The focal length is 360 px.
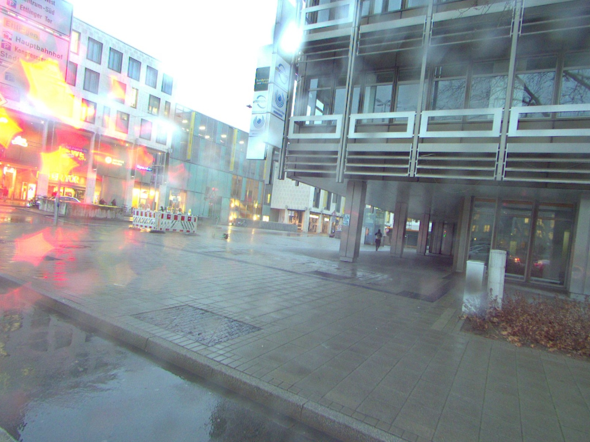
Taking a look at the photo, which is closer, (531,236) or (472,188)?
(472,188)

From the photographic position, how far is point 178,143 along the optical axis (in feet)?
195

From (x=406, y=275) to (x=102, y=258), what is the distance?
908cm

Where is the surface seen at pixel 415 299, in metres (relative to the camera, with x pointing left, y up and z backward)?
(-2.71, -1.69, -8.06)

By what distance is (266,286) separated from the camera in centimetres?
756

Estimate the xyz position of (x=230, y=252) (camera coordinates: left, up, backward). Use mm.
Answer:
(2350, -1103, -13394)

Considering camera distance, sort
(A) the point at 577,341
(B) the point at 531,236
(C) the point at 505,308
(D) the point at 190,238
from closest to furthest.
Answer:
(A) the point at 577,341, (C) the point at 505,308, (B) the point at 531,236, (D) the point at 190,238

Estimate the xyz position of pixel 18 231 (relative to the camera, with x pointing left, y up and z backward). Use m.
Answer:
(9.74, -0.35, -13.13)

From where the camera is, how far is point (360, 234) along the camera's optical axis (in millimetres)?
14321

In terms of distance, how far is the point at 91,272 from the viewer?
733cm

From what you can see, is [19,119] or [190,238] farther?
[19,119]

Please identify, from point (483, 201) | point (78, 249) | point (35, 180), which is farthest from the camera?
point (35, 180)

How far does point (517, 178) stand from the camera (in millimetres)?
10166

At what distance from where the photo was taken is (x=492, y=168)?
10496mm

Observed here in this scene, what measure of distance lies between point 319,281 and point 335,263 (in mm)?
4618

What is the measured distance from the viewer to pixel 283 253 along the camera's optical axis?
14.9 metres

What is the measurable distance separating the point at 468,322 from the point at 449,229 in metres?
29.3

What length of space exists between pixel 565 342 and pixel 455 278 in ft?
22.6

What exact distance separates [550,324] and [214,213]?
2227 centimetres

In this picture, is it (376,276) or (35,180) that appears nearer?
(376,276)

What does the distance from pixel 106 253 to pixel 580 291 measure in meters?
13.6

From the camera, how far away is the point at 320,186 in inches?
690

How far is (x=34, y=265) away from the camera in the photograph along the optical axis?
7.60 metres
